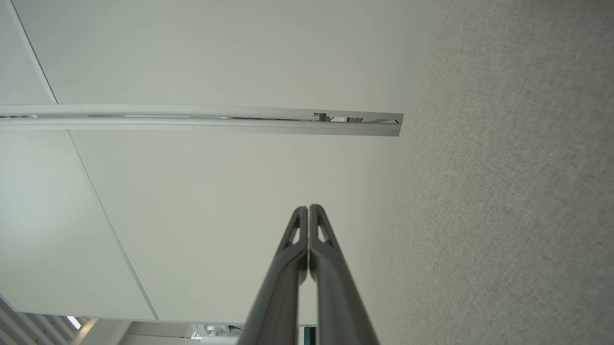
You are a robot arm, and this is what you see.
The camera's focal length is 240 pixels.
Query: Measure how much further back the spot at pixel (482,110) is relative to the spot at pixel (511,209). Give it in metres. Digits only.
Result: 0.030
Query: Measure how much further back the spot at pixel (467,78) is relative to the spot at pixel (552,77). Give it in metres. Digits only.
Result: 0.076
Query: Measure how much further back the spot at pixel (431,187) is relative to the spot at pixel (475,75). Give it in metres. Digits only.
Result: 0.063
